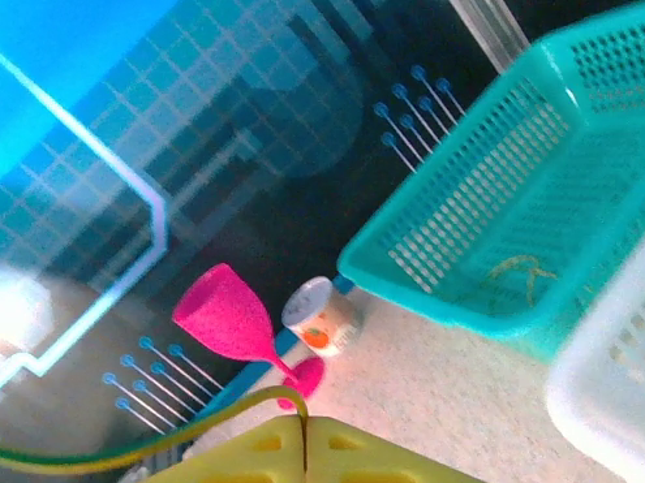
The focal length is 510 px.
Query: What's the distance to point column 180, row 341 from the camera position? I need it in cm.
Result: Maybe 71.7 cm.
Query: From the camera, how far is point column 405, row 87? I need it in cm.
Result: 72.5 cm or so.
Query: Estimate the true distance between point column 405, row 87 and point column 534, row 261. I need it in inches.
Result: It comes to 13.8 in.
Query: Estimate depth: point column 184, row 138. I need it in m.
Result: Point column 184, row 138 sits about 0.657 m away.
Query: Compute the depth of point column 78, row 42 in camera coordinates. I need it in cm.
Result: 59.8 cm from the camera.
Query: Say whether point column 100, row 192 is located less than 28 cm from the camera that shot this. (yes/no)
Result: No
